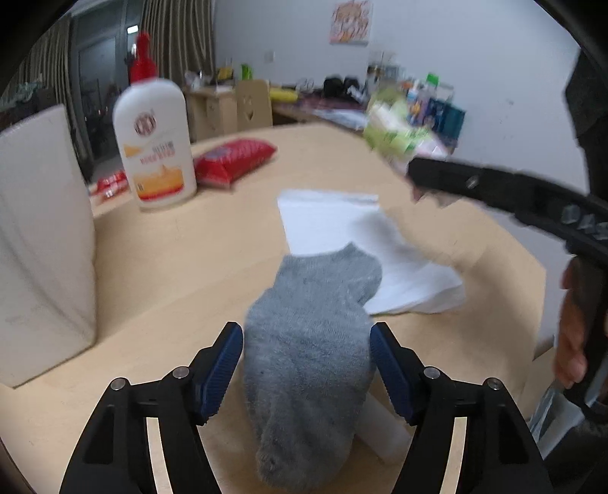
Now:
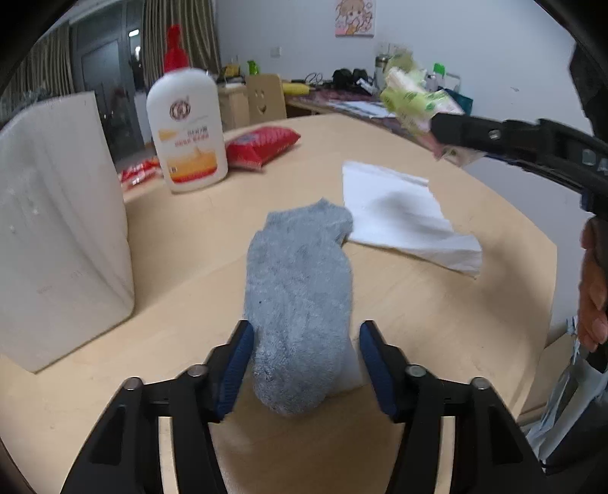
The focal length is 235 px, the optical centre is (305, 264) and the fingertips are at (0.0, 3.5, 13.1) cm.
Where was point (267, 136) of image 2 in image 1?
[239, 151]
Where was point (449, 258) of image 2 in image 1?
[429, 304]
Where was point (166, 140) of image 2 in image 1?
[131, 156]
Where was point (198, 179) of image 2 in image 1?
[165, 197]
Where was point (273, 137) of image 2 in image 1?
[246, 151]
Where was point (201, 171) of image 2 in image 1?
[167, 189]
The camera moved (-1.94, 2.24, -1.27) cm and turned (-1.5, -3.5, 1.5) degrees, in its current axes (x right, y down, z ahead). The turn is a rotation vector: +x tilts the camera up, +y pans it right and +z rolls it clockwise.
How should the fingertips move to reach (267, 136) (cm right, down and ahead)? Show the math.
Same point in image 1: (239, 151)
Lens distortion: too large to triangulate
Depth: about 27.4 cm
Right of the camera: about -5.1 cm
Down from the camera: about -16.9 cm
Offset = (right, down, depth) - fingertips = (-5.1, -16.9, 27.4) - (0.0, 3.5, 13.1) = (-5.1, -20.4, 14.3) cm
Would the fingertips close on that exact spot? no
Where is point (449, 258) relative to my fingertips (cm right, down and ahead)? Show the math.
Same point in image 1: (429, 304)
Lens distortion: too large to triangulate
Depth: about 17.3 cm
Right of the camera: about 12.3 cm
Down from the camera: about -0.5 cm
Offset = (right, down, depth) - fingertips = (12.3, -0.5, 17.3) - (0.0, 3.5, 13.1) = (12.3, -4.0, 4.2) cm
Would the fingertips close on that exact spot? no
